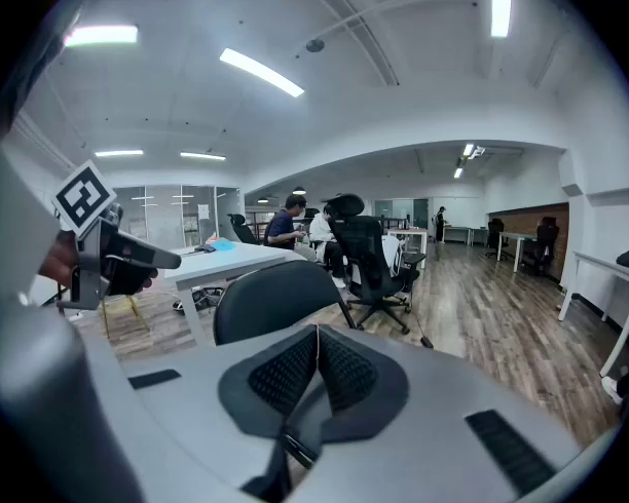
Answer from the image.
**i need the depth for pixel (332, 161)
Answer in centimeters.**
Estimated at 304 cm.

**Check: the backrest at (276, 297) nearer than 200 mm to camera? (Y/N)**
N

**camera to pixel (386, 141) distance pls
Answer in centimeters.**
Its depth is about 223 cm.

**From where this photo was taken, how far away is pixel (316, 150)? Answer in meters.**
I'd say 3.25 m.

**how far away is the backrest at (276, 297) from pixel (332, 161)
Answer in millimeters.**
That's roughly 3352 mm.

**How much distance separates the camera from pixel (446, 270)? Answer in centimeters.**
Looks like 248 cm.

